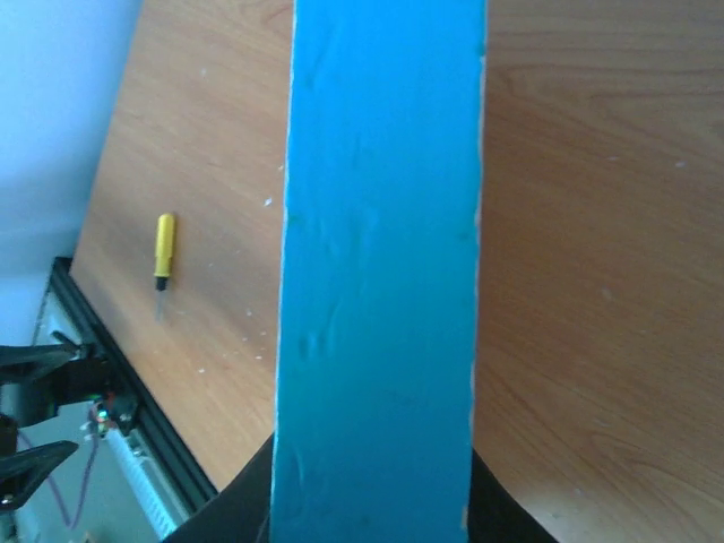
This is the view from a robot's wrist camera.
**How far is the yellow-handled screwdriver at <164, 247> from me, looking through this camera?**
57.1 centimetres

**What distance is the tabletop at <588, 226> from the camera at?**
28.3 centimetres

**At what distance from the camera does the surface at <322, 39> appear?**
6.1 centimetres

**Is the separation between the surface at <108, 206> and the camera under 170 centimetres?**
yes

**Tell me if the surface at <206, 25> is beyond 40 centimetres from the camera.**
yes

